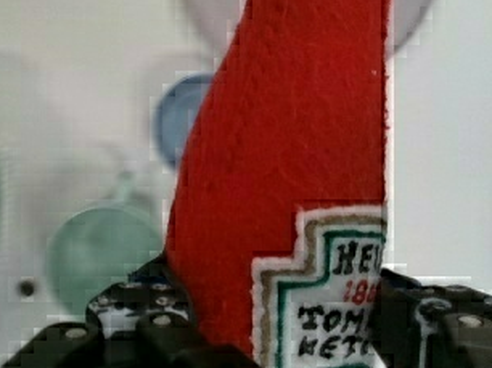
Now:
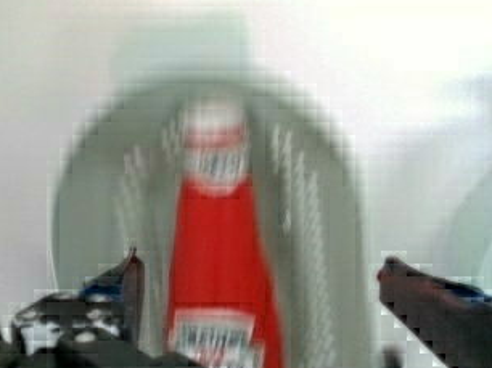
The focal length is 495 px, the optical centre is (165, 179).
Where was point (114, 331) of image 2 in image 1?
on the gripper
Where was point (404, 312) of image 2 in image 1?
on the gripper
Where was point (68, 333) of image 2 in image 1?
on the gripper
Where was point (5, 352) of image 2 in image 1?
on the gripper
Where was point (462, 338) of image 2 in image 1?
on the gripper
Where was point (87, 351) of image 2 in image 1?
on the gripper
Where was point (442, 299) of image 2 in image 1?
on the gripper
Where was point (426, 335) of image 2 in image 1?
on the gripper
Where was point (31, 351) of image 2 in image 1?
on the gripper
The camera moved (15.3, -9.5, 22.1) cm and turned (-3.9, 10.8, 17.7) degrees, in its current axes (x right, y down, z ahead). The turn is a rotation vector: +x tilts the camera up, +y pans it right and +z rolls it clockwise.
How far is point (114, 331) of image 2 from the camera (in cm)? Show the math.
Same point in image 1: it moves with the camera, so can't triangulate
Estimated depth ≈ 10.8 cm
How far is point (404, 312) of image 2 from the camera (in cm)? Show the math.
Same point in image 1: it moves with the camera, so can't triangulate
Estimated depth ≈ 15.4 cm
